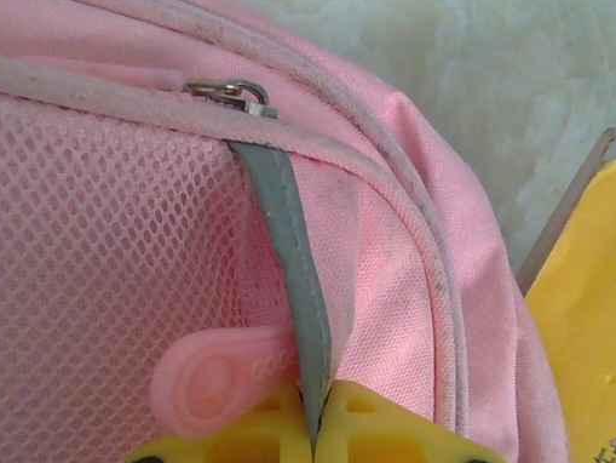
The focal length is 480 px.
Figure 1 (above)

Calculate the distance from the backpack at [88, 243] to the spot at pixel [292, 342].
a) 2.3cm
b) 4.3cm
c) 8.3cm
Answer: b
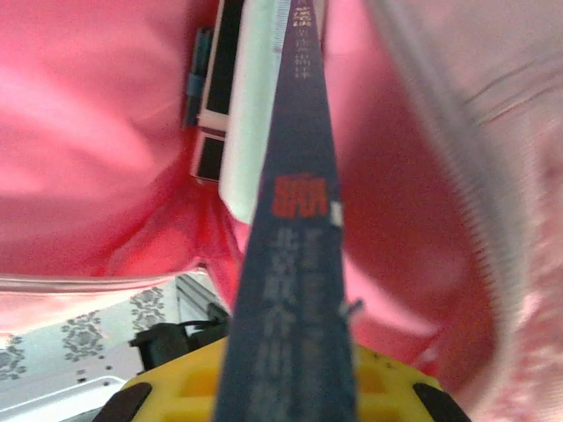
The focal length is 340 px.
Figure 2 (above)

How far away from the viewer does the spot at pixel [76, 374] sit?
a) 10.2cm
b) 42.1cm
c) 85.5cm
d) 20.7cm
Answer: b
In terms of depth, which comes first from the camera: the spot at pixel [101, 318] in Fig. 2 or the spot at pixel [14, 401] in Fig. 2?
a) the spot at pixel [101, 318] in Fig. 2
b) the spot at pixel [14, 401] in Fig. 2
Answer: b
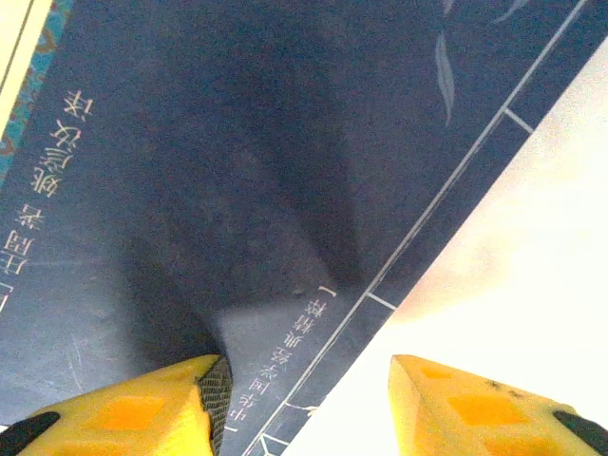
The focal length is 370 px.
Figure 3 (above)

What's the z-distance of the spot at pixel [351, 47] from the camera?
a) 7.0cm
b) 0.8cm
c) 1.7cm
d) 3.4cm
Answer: a
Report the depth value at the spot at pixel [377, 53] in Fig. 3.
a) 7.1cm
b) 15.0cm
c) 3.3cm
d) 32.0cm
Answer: a
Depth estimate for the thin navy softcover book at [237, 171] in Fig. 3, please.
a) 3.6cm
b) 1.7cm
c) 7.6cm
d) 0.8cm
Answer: c
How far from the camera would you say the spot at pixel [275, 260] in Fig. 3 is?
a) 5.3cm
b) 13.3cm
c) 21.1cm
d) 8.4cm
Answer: d
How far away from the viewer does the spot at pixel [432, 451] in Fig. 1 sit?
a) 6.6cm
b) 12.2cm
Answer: a
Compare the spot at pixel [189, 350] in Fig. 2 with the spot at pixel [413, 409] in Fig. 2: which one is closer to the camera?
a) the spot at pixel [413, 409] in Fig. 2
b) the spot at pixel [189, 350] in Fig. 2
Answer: a
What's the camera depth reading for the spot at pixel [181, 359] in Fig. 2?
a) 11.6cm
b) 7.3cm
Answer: b
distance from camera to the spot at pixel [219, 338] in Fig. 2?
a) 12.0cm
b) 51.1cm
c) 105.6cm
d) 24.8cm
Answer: b
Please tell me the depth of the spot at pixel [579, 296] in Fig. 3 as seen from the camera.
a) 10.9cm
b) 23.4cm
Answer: a
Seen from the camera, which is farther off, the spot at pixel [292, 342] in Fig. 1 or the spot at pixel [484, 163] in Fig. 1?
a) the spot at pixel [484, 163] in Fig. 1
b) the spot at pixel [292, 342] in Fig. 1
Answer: a
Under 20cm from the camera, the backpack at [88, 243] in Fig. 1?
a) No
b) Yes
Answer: b
